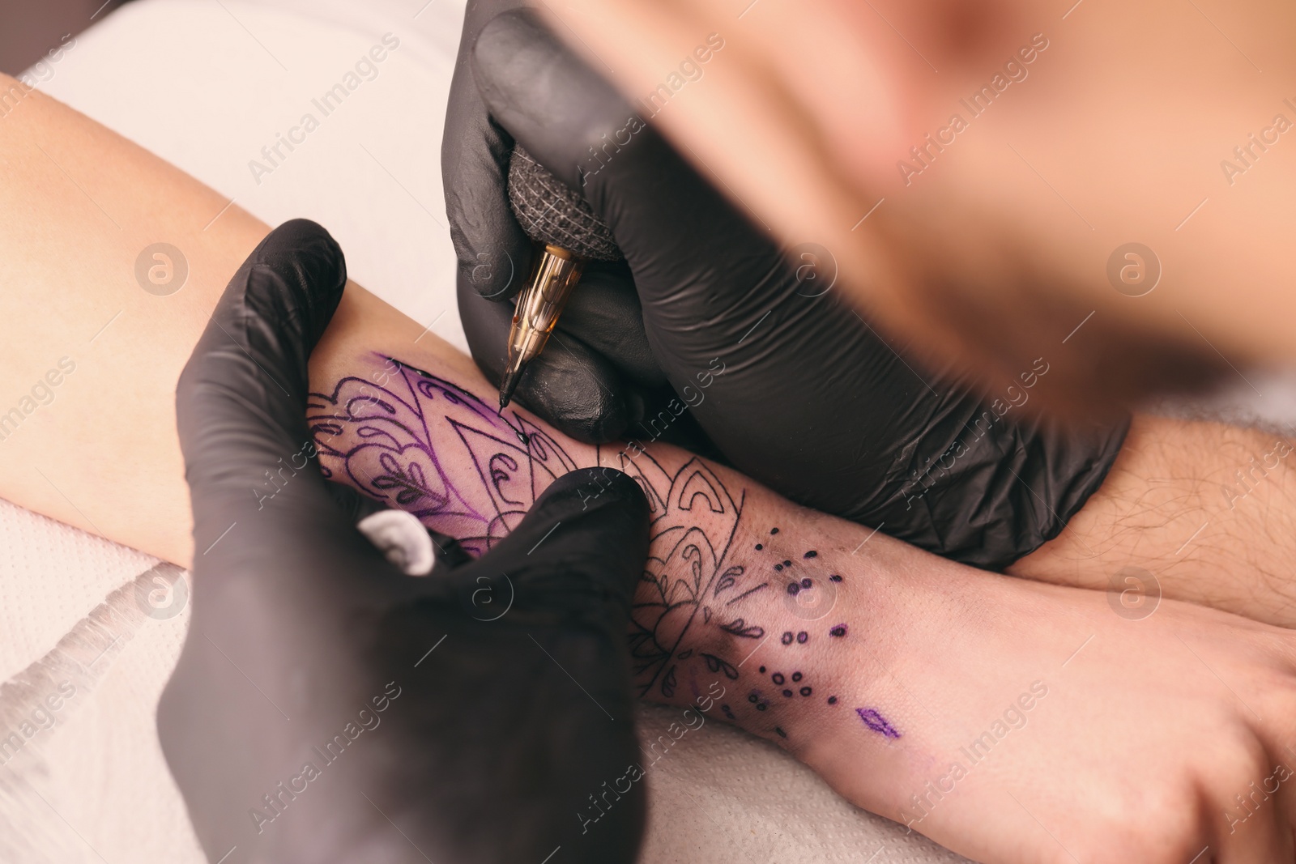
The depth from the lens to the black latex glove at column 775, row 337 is 17.5 cm.
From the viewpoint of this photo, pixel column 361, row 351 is 18.7 cm away.
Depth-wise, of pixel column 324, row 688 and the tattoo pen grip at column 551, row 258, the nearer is pixel column 324, row 688.
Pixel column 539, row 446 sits 18.9 cm from the camera.
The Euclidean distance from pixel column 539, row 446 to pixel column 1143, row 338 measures 15.7 cm.
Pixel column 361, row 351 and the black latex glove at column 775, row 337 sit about 9.6 cm from each other.
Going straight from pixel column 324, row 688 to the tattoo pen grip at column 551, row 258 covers 9.7 cm.
